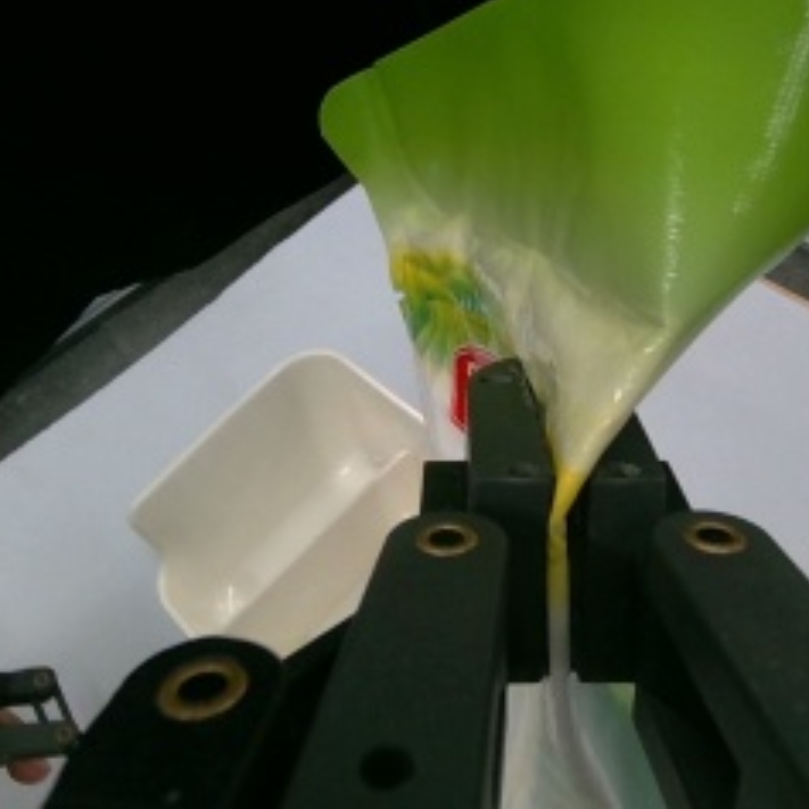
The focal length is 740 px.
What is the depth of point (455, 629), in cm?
6.1
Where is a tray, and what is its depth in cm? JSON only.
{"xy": [264, 503], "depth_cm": 39.1}
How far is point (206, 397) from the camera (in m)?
0.485
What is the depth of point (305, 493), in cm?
40.7
